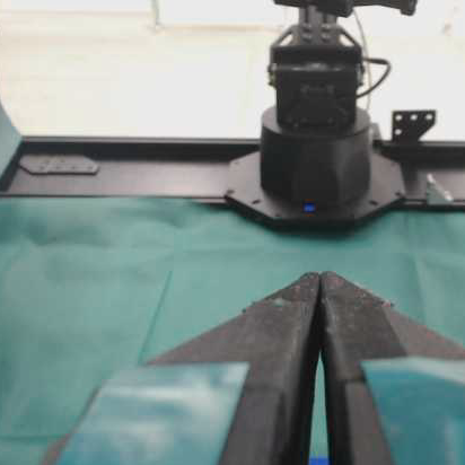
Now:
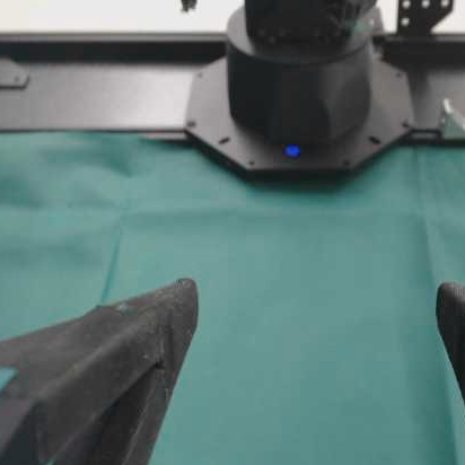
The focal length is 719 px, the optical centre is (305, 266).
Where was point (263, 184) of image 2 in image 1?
[286, 233]
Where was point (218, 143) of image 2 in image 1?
[251, 203]
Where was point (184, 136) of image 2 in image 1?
[224, 200]
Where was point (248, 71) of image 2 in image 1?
[277, 148]
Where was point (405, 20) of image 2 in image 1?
[398, 131]
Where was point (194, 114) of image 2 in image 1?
[233, 185]
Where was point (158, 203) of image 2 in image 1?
[203, 244]
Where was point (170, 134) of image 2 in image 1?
[214, 200]
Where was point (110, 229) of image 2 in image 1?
[165, 260]
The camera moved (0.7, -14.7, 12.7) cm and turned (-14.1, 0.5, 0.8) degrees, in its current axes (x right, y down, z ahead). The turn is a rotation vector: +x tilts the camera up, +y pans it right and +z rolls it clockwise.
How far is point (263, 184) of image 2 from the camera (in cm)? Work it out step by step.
Same point in image 1: (286, 233)
Lens distortion: small
Corrected for the turn = (286, 233) rotated by (14.1, -0.5, -0.8) degrees = (277, 50)
Shift in y = 50 - 184 = -134 px
Pixels from centre = 50 - 266 = -216 px
Depth = (focal length · move down - pixels from centre · move ahead) / shift = (719 · (-14.7) - (-216) · 12.7) / (-134) = (-10569.3 - (-2743.2)) / (-134) = -7826.1 / (-134) = 58.4 cm
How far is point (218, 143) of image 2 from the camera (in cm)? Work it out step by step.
Same point in image 1: (251, 203)
Lens distortion: small
Corrected for the turn = (251, 203) rotated by (14.1, -0.5, -0.8) degrees = (239, 18)
Shift in y = 18 - 143 = -125 px
Pixels from centre = 18 - 266 = -248 px
Depth = (focal length · move down - pixels from centre · move ahead) / shift = (719 · (-14.7) - (-248) · 12.7) / (-125) = (-10569.3 - (-3149.6)) / (-125) = -7419.7 / (-125) = 59.4 cm
